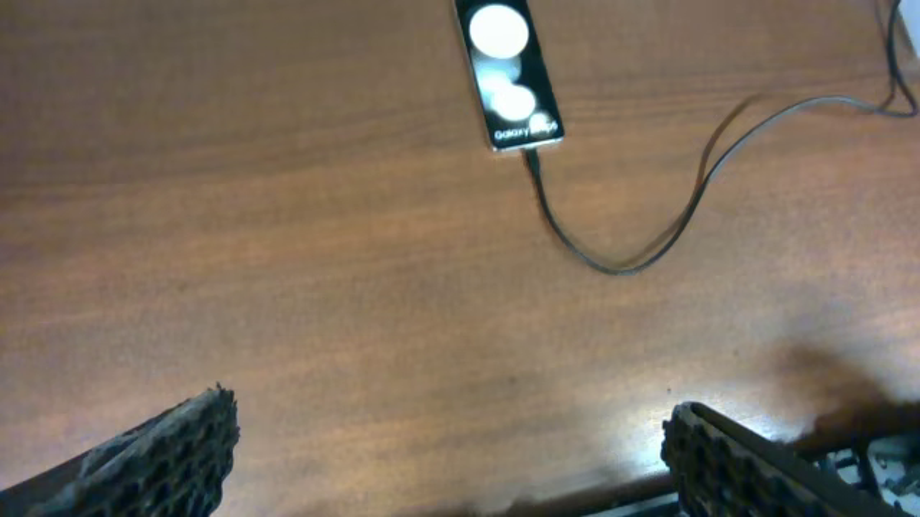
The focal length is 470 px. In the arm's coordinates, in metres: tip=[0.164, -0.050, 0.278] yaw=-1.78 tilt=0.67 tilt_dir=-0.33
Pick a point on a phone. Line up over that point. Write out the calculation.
Phone: at (522, 115)
Spot straight below the gripper: (424, 375)
Gap right in the image: about 0.084 m
Gap up in the image: about 0.232 m
Image right, in the arm's axes = (cos(yaw), sin(yaw)) = (cos(-1.78), sin(-1.78)) = (-0.208, -0.978)
Image up, in the arm's axes = (-sin(yaw), cos(yaw)) = (0.978, -0.208)
Move = gap right * image right + gap up * image up = 0.084 * (-0.208, -0.978) + 0.232 * (0.978, -0.208) = (0.209, -0.130) m
Goal = tip + move = (0.164, -0.050) + (0.209, -0.130) = (0.373, -0.180) m
Length of the move = sqrt(0.209^2 + (-0.130)^2) = 0.246 m
Lined up to begin with (within 0.02 m)? 0.246 >= 0.02, so no
